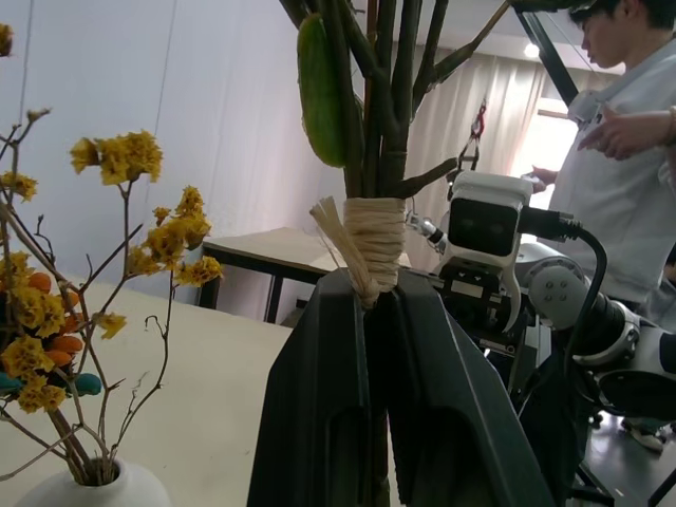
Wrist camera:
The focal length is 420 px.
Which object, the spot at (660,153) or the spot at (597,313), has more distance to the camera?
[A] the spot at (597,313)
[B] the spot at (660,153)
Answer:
[B] the spot at (660,153)
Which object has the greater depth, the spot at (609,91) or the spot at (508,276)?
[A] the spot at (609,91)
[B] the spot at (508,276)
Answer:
[A] the spot at (609,91)
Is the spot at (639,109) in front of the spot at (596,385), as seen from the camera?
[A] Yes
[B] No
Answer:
[B] No
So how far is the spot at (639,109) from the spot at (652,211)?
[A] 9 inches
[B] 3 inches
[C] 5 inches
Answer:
[A] 9 inches
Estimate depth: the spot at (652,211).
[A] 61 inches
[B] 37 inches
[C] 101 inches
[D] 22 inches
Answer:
[B] 37 inches
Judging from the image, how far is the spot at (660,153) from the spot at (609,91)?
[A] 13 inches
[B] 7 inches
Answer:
[B] 7 inches
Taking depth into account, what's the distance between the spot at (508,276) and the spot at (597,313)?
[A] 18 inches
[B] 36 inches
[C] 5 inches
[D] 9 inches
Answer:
[C] 5 inches
